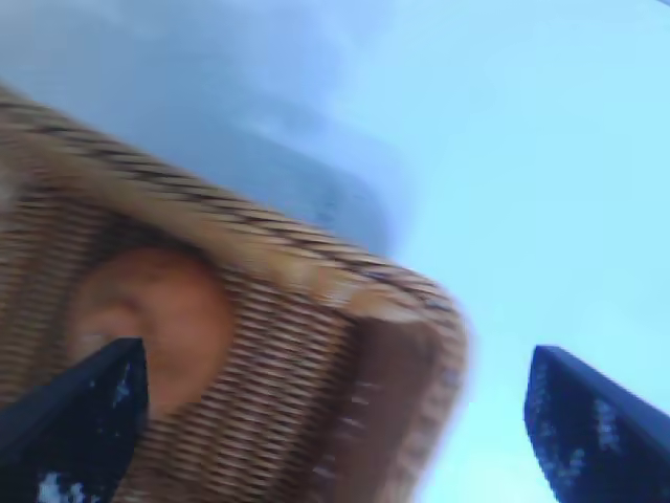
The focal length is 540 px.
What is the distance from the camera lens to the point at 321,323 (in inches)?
12.03

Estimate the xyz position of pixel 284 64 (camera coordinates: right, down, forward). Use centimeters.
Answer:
(-3.2, -10.4, 31.9)

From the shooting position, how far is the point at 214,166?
31.5 cm

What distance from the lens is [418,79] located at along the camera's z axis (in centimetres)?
32.6

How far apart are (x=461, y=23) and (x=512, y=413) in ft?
0.770

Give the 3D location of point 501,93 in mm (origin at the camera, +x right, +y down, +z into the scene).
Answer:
(98, -88, 326)

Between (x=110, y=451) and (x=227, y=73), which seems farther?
(x=227, y=73)

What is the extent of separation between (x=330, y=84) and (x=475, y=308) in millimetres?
160

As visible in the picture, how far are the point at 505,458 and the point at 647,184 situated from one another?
0.183 m

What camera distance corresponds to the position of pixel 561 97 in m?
0.326

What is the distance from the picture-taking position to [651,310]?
1.054ft

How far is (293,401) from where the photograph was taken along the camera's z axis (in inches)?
12.11

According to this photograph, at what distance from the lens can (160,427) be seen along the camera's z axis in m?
0.302

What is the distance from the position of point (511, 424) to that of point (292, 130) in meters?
0.216

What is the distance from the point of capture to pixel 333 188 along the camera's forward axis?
0.323 metres

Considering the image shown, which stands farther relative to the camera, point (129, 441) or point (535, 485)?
point (535, 485)

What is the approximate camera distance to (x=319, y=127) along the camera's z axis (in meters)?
0.324

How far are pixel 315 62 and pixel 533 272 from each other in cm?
18.1

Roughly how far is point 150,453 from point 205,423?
34mm

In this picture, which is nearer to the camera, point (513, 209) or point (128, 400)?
point (128, 400)

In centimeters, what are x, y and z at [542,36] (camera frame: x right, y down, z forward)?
(12.3, -12.3, 32.8)
